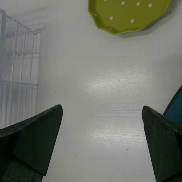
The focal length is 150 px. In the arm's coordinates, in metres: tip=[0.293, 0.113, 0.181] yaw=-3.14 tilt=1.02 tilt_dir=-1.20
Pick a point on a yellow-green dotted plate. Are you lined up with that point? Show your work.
Yellow-green dotted plate: pixel (128, 13)
Going straight down, the gripper lands at: (148, 103)
Offset right in the picture: about -0.034 m
Offset up in the picture: about 0.184 m
Picture right, in the arm's axes = (cos(yaw), sin(yaw)) = (cos(-3.14), sin(-3.14)) = (-1.000, -0.002)
Picture up, in the arm's axes = (-sin(yaw), cos(yaw)) = (0.002, -1.000)
Move = offset right * picture right + offset up * picture up = -0.034 * (-1.000, -0.002) + 0.184 * (0.002, -1.000) = (0.034, -0.184) m
New position = tip + move = (0.293, 0.113) + (0.034, -0.184) = (0.327, -0.071) m
Distance to move = sqrt(0.034^2 + (-0.184)^2) = 0.187 m
Lined up (within 0.02 m)? 0.187 >= 0.02, so no
